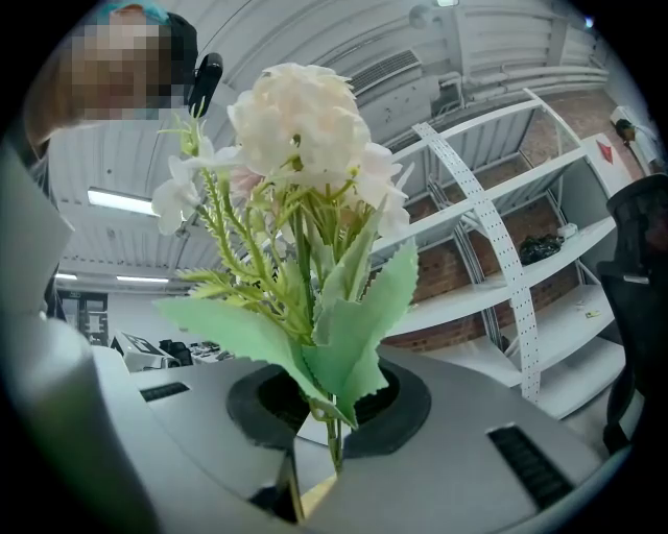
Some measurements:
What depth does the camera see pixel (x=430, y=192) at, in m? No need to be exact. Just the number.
1.16
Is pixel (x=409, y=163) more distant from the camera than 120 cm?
No
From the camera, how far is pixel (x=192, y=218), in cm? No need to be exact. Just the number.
194
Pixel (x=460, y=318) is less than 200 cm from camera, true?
Yes
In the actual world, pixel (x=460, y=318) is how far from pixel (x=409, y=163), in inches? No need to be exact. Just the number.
47
